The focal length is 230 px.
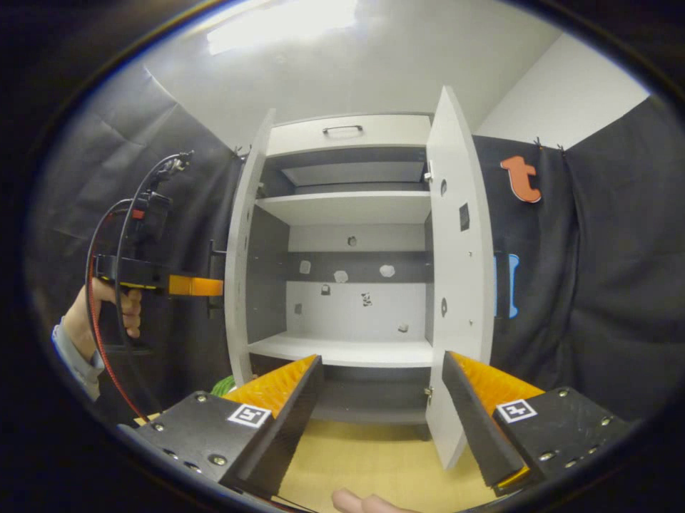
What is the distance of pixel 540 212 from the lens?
633 millimetres

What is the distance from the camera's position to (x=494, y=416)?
0.060m

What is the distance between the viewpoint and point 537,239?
0.626 m

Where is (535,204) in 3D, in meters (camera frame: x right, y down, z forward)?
(0.749, -0.250, 0.646)

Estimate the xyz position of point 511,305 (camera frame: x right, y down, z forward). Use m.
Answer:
(0.587, 0.197, 0.630)

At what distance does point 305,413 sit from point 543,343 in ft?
3.095

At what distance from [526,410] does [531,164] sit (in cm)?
109.6

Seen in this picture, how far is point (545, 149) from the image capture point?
63.0cm

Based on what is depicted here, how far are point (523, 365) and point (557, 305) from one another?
0.996 feet

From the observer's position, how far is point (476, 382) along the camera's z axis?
0.319 ft

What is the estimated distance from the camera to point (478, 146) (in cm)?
75.1

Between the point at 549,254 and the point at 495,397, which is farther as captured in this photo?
the point at 549,254

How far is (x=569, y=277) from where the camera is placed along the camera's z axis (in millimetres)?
546

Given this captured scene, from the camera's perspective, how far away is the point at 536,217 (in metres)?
0.636

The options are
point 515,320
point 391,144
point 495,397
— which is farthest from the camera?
point 515,320

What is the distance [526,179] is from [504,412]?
1009 millimetres

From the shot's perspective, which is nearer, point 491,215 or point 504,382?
point 504,382

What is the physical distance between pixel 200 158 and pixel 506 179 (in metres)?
1.150

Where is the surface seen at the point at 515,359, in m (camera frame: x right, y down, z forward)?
(0.627, 0.444, 0.590)

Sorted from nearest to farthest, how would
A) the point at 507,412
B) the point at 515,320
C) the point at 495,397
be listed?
the point at 507,412, the point at 495,397, the point at 515,320

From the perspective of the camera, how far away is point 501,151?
2.350ft

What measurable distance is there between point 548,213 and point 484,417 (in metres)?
0.970

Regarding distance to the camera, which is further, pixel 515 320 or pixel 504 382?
pixel 515 320
